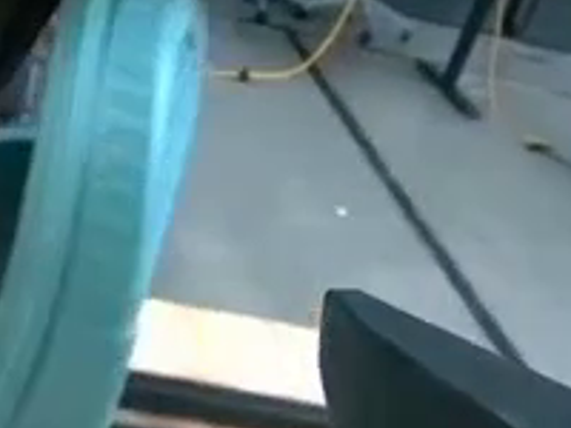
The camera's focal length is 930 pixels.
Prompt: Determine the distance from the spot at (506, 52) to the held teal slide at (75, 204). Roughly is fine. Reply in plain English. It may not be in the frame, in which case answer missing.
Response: The distance from the spot at (506, 52) to the held teal slide at (75, 204) is 5.2 m.

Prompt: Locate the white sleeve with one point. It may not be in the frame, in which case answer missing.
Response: missing

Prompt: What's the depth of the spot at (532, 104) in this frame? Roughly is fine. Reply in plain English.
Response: From the lens, the spot at (532, 104) is about 4.9 m away.

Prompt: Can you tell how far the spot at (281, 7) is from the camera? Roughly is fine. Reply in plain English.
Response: Relative to the camera, the spot at (281, 7) sits at a depth of 4.8 m.

